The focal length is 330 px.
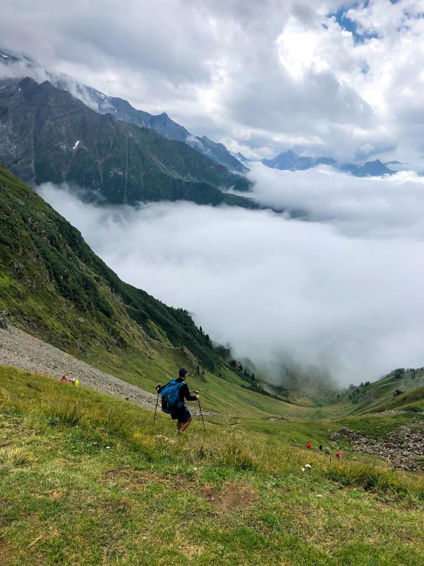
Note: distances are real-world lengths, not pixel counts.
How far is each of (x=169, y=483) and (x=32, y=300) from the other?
79.6m

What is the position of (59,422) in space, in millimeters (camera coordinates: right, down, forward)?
(-6192, 5653, 13477)

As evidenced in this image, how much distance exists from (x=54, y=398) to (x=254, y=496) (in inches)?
482

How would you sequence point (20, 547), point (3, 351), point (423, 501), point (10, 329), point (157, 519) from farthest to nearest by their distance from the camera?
1. point (10, 329)
2. point (3, 351)
3. point (423, 501)
4. point (157, 519)
5. point (20, 547)

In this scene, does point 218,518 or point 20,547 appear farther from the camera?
point 218,518

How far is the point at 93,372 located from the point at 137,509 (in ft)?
189

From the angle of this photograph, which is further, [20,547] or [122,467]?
[122,467]

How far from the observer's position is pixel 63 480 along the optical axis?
9.31 metres

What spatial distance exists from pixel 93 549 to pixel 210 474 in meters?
4.79

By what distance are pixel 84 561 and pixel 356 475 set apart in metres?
9.77

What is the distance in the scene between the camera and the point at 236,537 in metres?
7.79

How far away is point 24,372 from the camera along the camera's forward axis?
25.6 m

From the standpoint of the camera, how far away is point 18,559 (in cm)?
652

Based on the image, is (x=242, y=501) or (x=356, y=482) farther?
(x=356, y=482)

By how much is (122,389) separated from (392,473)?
55329 millimetres

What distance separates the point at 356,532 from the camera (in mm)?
8461

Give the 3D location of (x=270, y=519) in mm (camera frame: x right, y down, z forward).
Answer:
(1516, 6158, 8617)

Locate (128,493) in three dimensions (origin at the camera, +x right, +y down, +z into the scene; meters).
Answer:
(-2.32, 5.85, 9.23)

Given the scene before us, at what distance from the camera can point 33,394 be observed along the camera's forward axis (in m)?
18.1

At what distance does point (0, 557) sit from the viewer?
6.51 metres

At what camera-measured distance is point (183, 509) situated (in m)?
8.73

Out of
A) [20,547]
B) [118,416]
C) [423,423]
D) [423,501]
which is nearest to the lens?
[20,547]

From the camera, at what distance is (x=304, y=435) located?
69625 mm
